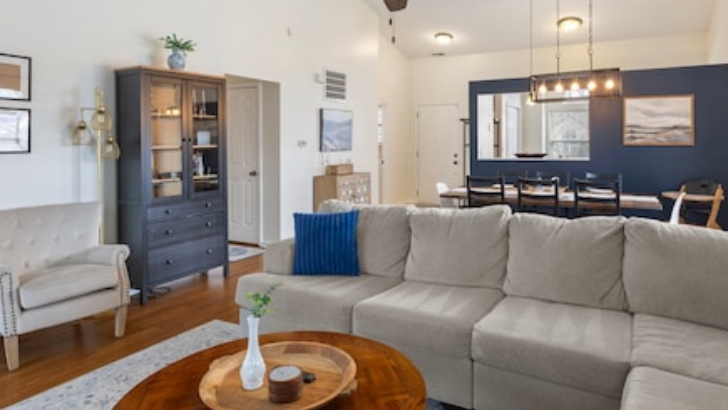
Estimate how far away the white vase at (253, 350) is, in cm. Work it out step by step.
Endpoints: (252, 312), (252, 391)
Physical span ≈ 26.3 cm
Apparent span = 391 - 312 = 79 px
Focal length ≈ 490 px
Depth = focal length * physical span / apparent span = 490 * 26.3 / 79 = 163.1 cm
